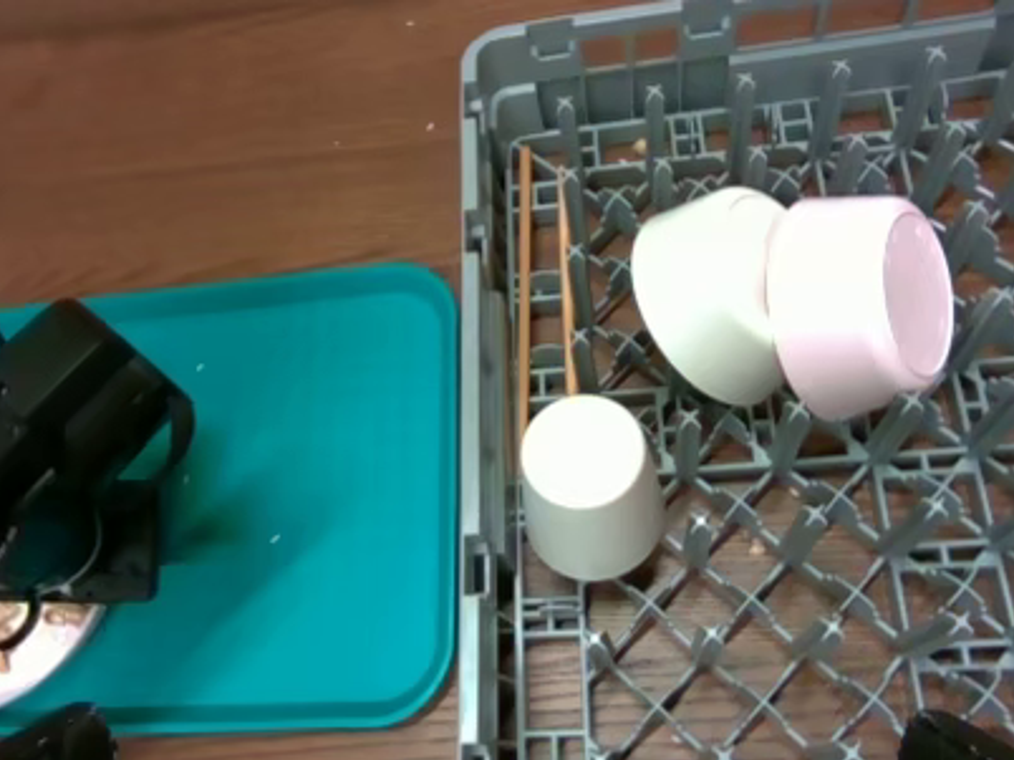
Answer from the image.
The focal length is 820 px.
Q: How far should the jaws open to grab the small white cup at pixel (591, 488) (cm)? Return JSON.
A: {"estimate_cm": 6.1}
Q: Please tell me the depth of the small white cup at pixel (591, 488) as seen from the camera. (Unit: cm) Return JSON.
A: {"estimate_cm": 36.2}
